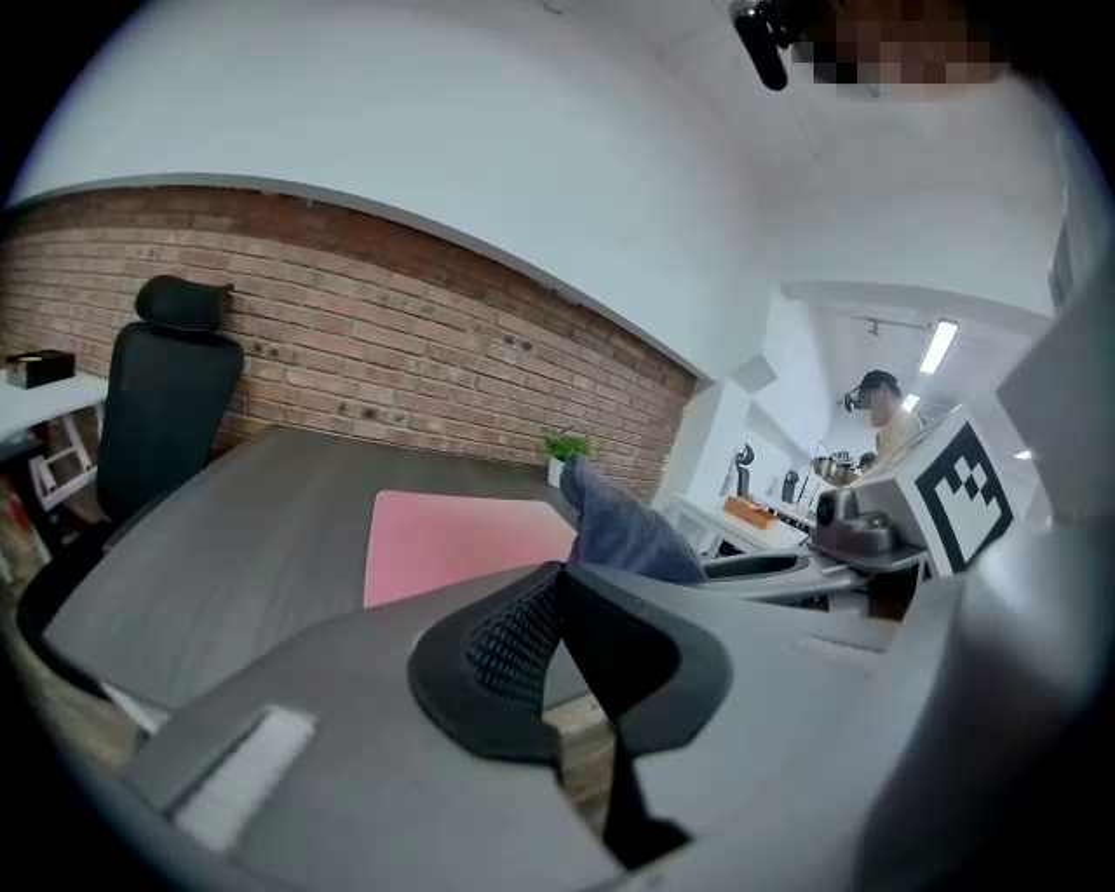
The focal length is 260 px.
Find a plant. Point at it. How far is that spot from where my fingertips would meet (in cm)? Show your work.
Where the fingertips would meet: at (578, 559), depth ≈ 11.0 cm
Plant: at (560, 445), depth ≈ 92.2 cm
Forward = object depth − fingertip depth = 92.2 − 11.0 = 81.2 cm
Right of the fingertips ≈ -0.8 cm
Down from the fingertips ≈ -3.2 cm
Straight-line distance = √(forward² + right² + down²) = √(81.2² + (-0.8)² + (-3.2)²) = 81.3 cm
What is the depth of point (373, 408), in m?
0.73
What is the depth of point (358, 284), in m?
0.61
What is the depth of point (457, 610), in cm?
6.9
